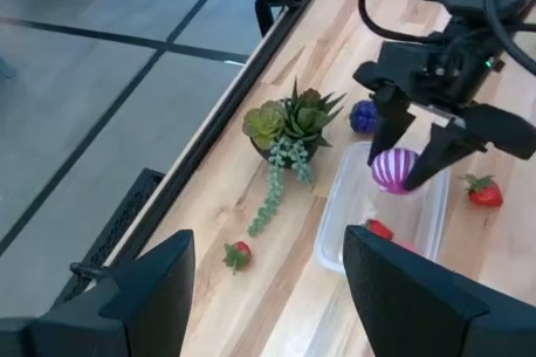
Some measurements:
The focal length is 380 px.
<question>Name the object, the pink ball or the red strawberry located at [483, 192], that is closer to the gripper's fingertips.
A) the pink ball
B) the red strawberry</question>
<answer>A</answer>
<question>which way does the red strawberry located at [483, 192] move in the image to get to the succulent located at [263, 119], up or down?
A) down
B) up</question>
<answer>B</answer>
<question>In terms of the image's left and right, which way does the succulent go to reach the red strawberry located at [483, 192]?
A) right
B) left</question>
<answer>A</answer>
<question>Advancing 190 mm: do the gripper fingertips pass the succulent?
A) No
B) Yes</question>
<answer>A</answer>
